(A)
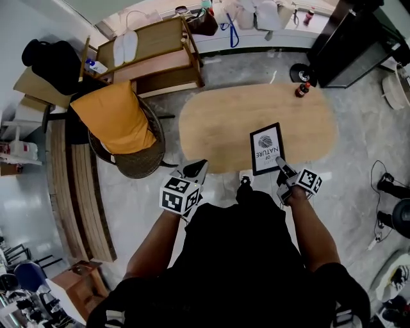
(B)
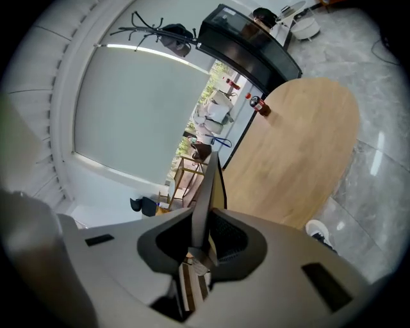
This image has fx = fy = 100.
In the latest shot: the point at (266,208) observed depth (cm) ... 31
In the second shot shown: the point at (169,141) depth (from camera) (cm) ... 124
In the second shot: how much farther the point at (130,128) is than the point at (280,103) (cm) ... 66
